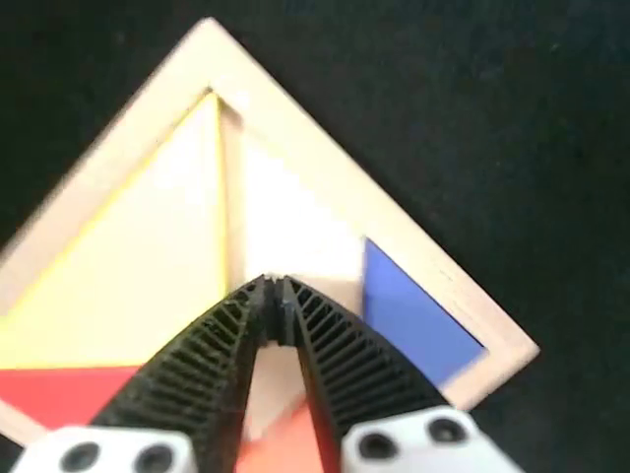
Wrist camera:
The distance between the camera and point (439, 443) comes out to 0.076 m.
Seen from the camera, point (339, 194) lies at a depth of 0.116 m.
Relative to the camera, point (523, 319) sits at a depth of 0.134 m.
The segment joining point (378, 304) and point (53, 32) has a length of 0.106 m.
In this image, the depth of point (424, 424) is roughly 0.078 m.
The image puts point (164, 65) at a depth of 0.105 m.
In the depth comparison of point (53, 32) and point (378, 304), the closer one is point (53, 32).
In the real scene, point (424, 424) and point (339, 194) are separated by 0.058 m, point to point.
